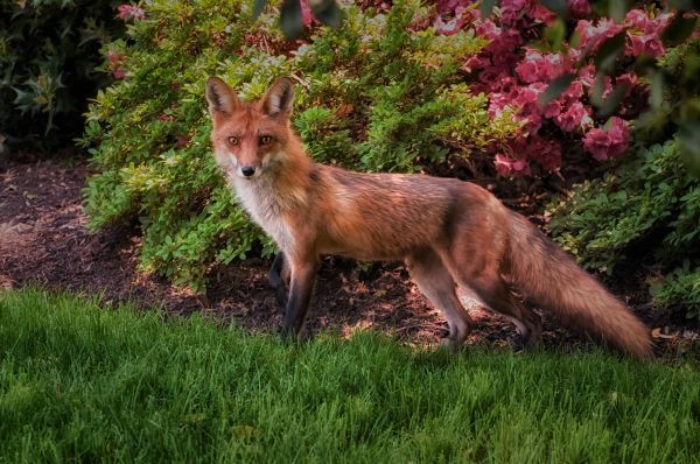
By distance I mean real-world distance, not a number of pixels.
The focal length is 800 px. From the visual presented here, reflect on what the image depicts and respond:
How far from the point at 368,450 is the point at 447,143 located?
320 cm

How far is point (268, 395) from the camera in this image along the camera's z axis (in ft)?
10.7

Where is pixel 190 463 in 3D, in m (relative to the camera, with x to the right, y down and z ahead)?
(-0.55, 0.80, 2.77)

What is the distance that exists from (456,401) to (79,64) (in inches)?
253

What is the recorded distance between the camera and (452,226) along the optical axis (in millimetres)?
4527

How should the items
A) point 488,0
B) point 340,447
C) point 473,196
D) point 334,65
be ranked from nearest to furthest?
1. point 488,0
2. point 340,447
3. point 473,196
4. point 334,65

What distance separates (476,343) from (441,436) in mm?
1959

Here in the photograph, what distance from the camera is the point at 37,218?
7.02 meters

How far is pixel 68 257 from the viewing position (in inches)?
247

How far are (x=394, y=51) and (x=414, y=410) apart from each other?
2972 millimetres

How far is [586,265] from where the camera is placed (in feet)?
17.1

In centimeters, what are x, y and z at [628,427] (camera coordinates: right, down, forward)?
(113, 79, 323)

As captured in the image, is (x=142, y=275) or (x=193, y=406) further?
(x=142, y=275)

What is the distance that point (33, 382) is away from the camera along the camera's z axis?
11.0 ft

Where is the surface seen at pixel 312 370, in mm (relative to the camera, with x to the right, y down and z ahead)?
(-173, 630, 3645)

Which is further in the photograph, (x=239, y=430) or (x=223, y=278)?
(x=223, y=278)

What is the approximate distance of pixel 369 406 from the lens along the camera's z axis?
127 inches

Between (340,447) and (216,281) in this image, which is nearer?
(340,447)

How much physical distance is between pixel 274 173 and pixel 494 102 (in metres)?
1.84

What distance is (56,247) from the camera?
6.42 meters

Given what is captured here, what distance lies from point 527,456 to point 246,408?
111 cm

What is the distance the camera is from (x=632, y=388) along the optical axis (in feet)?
11.9

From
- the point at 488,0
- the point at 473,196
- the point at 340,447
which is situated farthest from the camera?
the point at 473,196
